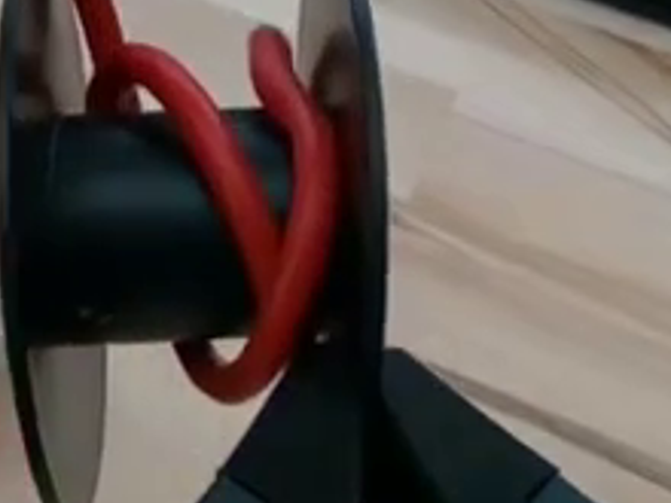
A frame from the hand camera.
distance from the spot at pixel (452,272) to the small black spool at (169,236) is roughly 0.179 m
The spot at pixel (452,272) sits 0.281 m from the camera.
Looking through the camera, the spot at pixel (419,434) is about 0.085 m away.
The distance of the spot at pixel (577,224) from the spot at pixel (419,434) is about 0.216 m.
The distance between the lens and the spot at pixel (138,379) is 0.262 m.
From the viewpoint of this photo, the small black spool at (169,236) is 0.110 m away.
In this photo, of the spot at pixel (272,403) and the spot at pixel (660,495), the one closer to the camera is the spot at pixel (272,403).
